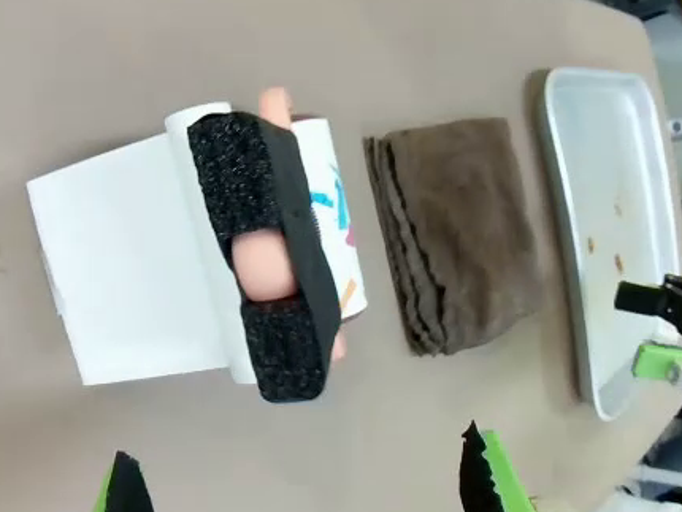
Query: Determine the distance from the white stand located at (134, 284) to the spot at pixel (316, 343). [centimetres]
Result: Just about 11.8 centimetres.
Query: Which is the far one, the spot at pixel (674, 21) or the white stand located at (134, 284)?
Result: It's the spot at pixel (674, 21).
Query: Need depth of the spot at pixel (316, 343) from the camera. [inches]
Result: Somewhere near 6.0 inches.
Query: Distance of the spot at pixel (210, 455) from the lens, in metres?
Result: Approximately 0.295 metres.
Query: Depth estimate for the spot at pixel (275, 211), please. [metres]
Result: Roughly 0.148 metres.
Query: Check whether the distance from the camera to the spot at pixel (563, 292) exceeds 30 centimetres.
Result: Yes
